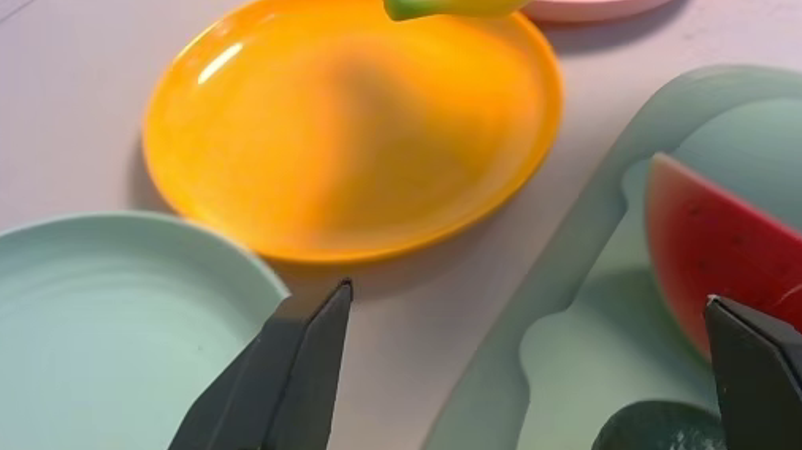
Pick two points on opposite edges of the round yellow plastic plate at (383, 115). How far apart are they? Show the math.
True span ≈ 20.1 cm
Edge pixels: (145, 137), (561, 99)
Apparent span = sqrt((561 - 145)^2 + (137 - 99)^2) = 418 px
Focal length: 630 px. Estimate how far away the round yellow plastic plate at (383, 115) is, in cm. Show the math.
Distance from the camera = focal length * true span / apparent span = 630 * 20.1 / 418 = 30.3 cm
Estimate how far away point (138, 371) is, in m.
0.240
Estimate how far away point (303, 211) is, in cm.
28.4
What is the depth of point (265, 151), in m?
0.310
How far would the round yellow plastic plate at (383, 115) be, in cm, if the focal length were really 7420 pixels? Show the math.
Distance from the camera = focal length * true span / apparent span = 7420 * 20.1 / 418 = 356.8 cm
